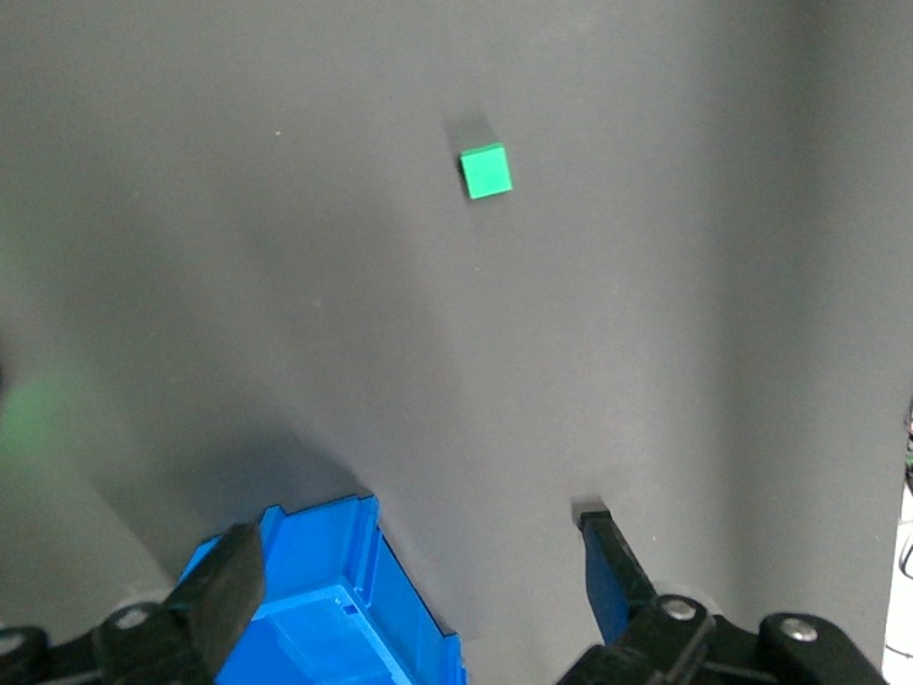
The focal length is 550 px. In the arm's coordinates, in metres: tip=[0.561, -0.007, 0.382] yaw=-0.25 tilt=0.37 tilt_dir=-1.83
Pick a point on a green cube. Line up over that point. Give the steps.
Green cube: pixel (485, 173)
Spot straight below the gripper: (449, 231)
Gap right in the image: about 0.033 m
Gap up in the image: about 0.054 m
Image right, in the arm's axes = (cos(yaw), sin(yaw)) = (cos(-0.25), sin(-0.25)) = (0.969, -0.247)
Image up, in the arm's axes = (-sin(yaw), cos(yaw)) = (0.247, 0.969)
Move = gap right * image right + gap up * image up = 0.033 * (0.969, -0.247) + 0.054 * (0.247, 0.969) = (0.045, 0.044) m
Goal = tip + move = (0.561, -0.007) + (0.045, 0.044) = (0.606, 0.037) m
Length of the move = sqrt(0.045^2 + 0.044^2) = 0.063 m
Lined up before moving (within 0.02 m)? 0.063 >= 0.02, so no
